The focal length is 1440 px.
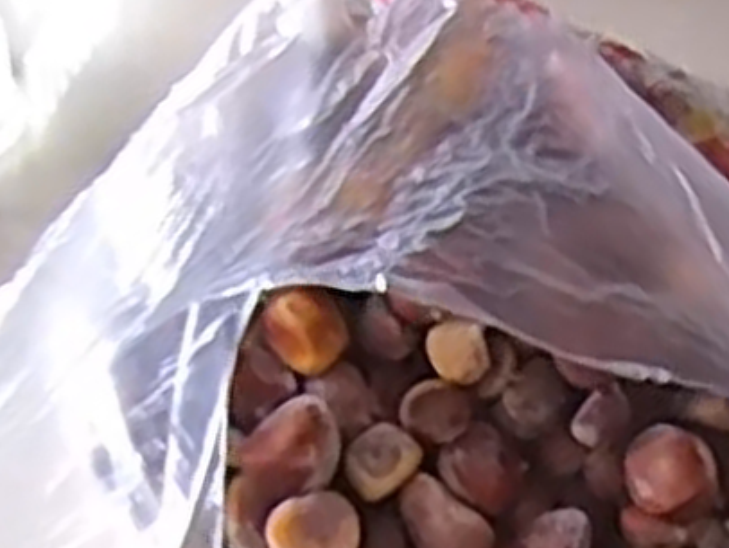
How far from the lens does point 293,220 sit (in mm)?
369

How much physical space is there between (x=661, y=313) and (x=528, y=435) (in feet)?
0.36

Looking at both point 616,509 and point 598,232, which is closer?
point 598,232

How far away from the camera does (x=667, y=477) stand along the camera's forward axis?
43.9 cm

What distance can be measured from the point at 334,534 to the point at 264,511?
0.02m

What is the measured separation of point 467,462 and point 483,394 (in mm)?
22

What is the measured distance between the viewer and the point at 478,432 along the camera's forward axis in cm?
45.7

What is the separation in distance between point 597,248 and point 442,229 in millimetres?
40

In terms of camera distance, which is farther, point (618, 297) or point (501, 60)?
point (501, 60)

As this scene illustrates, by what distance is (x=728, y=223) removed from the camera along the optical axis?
1.281 ft

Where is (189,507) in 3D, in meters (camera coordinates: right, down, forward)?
(-0.050, 0.067, 0.412)

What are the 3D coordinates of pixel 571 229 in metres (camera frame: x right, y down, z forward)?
(0.053, -0.012, 0.371)

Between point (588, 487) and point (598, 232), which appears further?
point (588, 487)

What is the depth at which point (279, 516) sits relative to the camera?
17.03 inches

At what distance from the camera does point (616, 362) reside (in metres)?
0.35

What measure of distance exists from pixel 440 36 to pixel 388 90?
0.03 metres

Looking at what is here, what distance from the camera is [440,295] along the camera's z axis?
1.126ft

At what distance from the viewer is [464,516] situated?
440 millimetres

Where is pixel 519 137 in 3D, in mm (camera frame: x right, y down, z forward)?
(43, -38, 399)

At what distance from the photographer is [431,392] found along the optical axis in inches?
17.81

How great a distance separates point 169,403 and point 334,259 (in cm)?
8.6
